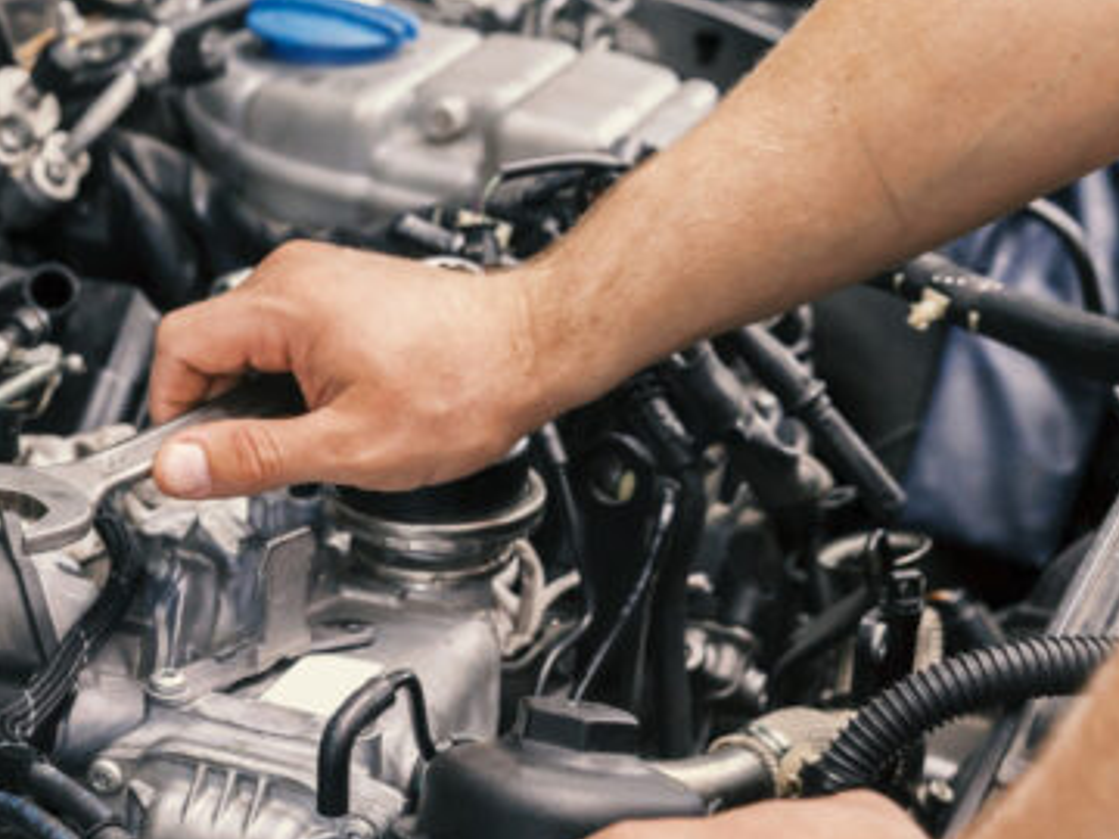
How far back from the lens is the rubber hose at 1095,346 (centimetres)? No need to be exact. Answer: Around 143 cm.
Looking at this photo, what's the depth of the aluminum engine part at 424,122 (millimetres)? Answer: Around 1621 mm.
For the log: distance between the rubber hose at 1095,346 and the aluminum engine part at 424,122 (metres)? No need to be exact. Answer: Around 0.33 m.
